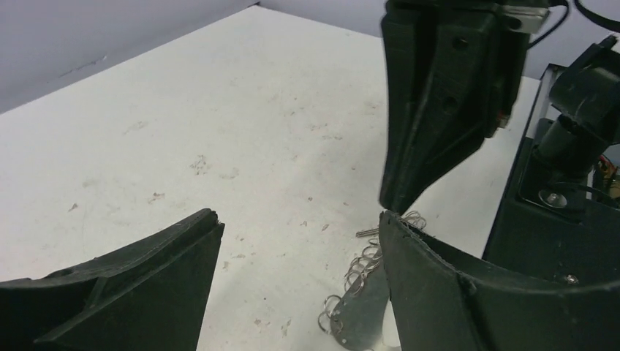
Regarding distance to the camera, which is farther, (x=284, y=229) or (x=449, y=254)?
(x=284, y=229)

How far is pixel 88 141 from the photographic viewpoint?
456mm

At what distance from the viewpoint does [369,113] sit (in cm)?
50.6

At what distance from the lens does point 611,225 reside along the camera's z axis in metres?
0.356

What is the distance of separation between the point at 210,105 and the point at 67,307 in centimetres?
49.8

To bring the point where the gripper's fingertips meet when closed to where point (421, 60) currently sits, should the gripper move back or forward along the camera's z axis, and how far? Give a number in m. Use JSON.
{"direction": "forward", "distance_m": 0.023}

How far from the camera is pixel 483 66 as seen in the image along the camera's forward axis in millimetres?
155

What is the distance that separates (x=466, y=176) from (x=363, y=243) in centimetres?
17.9

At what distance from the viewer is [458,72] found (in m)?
0.157

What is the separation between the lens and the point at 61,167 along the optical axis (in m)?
0.418

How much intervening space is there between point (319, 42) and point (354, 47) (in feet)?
0.249

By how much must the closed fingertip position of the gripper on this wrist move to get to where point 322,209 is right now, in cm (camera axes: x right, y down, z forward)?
(2.1, 1.8, 22.4)

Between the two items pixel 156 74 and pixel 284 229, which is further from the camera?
pixel 156 74

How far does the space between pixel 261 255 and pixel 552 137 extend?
1.266ft

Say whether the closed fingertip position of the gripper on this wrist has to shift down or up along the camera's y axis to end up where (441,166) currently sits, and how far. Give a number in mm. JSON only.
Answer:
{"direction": "up", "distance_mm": 26}

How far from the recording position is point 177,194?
0.387 meters

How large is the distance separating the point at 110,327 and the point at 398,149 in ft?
0.556

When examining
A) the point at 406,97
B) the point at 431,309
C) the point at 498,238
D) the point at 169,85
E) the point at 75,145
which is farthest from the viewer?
the point at 169,85

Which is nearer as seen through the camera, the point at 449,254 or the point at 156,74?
the point at 449,254

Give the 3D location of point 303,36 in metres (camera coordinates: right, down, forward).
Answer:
(-0.010, -0.321, 0.710)

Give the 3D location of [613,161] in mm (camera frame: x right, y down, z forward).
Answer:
(424, -24, 435)

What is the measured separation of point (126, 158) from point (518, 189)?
51.5 cm

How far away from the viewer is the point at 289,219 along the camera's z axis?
1.191 ft

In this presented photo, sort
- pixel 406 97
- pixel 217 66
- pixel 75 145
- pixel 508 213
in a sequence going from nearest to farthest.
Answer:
pixel 406 97 → pixel 508 213 → pixel 75 145 → pixel 217 66

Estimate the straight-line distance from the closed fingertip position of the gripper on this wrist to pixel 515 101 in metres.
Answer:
0.156

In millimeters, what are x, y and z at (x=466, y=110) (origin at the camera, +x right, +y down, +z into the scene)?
(91, -40, 180)

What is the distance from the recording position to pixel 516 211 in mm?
372
